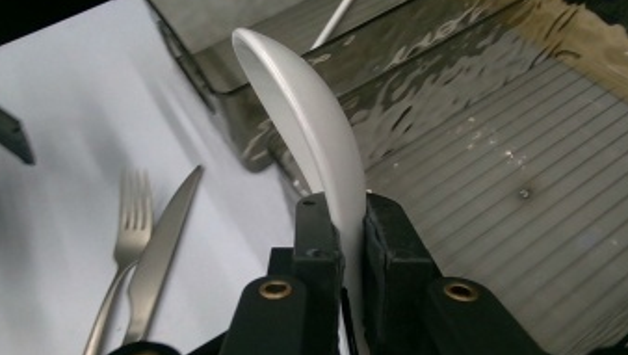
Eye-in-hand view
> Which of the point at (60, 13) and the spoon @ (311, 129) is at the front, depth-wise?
That's the spoon @ (311, 129).
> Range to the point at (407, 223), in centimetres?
8.5 centimetres.
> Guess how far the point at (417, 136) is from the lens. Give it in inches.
The depth is 11.1 inches.
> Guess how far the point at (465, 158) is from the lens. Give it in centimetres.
About 27.0 centimetres from the camera.
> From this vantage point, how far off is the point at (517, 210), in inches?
It's roughly 9.6 inches from the lens.
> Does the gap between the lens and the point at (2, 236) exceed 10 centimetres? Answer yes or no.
Yes
